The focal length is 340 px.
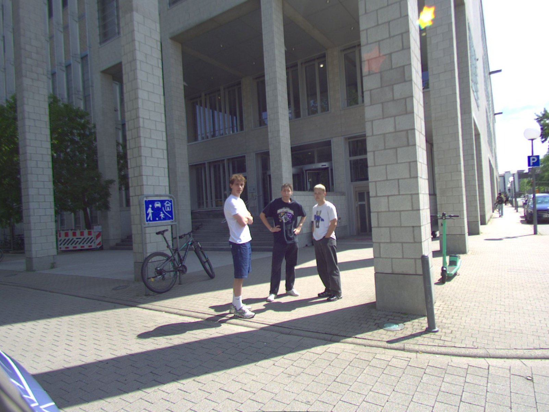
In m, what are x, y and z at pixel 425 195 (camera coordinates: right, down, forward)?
(1.92, -0.13, 4.25)

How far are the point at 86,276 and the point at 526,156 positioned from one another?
14.9 metres

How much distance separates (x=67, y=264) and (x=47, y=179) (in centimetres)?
296

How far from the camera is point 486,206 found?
57.6 ft

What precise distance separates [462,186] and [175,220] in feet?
23.1

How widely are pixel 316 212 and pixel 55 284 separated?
256 inches

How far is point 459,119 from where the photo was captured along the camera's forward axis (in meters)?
8.70

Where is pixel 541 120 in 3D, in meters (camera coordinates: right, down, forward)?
(39.14, -12.21, 48.21)

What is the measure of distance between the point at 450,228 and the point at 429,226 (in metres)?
1.88

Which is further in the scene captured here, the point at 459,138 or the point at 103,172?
the point at 103,172

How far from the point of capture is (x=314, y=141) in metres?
17.1

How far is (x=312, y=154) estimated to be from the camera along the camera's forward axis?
72.0ft

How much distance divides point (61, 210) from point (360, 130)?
14.6 meters

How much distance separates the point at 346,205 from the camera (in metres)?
16.1

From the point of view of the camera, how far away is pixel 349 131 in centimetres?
1599

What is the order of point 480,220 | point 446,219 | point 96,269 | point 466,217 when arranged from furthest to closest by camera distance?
point 480,220
point 96,269
point 466,217
point 446,219

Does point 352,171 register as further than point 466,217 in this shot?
Yes

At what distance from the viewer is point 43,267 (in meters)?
10.6

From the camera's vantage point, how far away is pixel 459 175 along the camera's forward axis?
27.9 feet

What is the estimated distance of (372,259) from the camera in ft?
27.1

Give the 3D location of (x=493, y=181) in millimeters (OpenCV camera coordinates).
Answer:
(20359, -2194, 30881)

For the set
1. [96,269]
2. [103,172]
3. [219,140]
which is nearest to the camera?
[96,269]

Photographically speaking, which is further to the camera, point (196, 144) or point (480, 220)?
point (196, 144)
